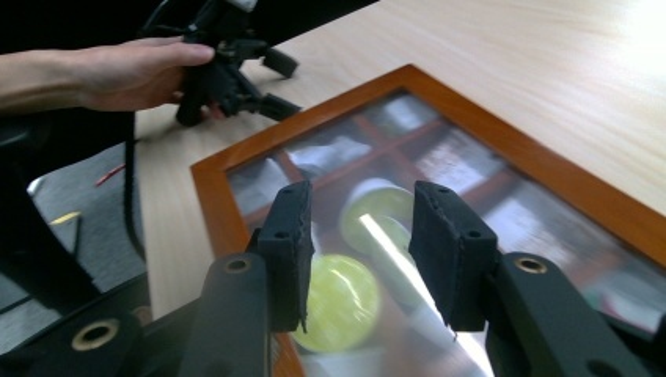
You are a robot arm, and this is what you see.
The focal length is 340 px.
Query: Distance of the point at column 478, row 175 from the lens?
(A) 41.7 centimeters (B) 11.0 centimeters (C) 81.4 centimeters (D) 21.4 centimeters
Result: (D) 21.4 centimeters
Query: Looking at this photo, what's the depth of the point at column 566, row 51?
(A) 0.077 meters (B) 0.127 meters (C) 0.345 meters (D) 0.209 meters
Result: (C) 0.345 meters
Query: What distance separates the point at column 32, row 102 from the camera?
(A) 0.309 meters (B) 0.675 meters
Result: (A) 0.309 meters
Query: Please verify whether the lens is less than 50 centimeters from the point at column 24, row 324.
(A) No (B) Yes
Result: (A) No
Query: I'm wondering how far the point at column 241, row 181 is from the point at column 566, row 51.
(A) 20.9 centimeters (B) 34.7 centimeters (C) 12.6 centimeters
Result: (B) 34.7 centimeters
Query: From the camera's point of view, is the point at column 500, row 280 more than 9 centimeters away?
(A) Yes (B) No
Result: (B) No
